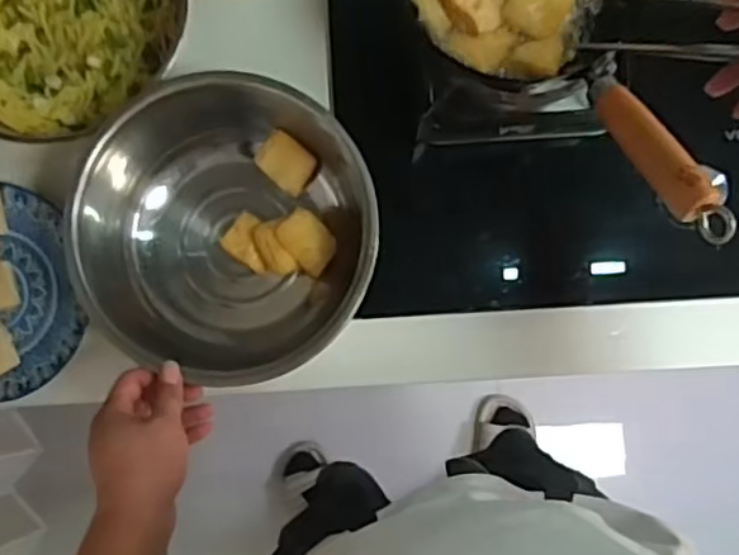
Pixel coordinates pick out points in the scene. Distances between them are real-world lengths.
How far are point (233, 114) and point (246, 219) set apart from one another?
0.10m

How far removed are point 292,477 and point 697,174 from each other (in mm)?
1102

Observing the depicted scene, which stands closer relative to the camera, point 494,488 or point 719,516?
point 494,488

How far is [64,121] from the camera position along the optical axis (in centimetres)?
72.0

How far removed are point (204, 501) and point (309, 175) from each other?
1164 millimetres

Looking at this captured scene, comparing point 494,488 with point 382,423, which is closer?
point 494,488

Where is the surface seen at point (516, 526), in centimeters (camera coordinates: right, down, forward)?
(8.6, 14.6, 42.5)

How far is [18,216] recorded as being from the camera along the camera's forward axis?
0.71 m

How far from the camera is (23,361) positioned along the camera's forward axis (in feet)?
2.28

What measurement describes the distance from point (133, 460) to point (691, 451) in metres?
1.39

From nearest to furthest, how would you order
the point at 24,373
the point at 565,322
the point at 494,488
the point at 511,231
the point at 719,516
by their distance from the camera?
1. the point at 494,488
2. the point at 24,373
3. the point at 565,322
4. the point at 511,231
5. the point at 719,516

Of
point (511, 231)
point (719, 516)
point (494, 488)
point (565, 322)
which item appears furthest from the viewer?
point (719, 516)

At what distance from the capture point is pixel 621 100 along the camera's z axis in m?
0.56

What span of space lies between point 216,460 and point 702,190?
1386mm

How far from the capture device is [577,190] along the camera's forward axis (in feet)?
3.03

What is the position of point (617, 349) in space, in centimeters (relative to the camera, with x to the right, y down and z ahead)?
(25.6, 7.6, 77.5)

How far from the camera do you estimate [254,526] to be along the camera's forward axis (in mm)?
1656

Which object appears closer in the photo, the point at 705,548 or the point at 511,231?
the point at 511,231

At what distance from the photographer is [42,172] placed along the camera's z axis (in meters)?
0.74

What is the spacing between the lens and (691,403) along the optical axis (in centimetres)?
158.0

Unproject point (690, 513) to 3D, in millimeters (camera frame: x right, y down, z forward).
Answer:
(704, 522, 1612)

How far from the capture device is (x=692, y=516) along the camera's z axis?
160.8 centimetres

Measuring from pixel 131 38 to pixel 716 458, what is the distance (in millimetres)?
1409
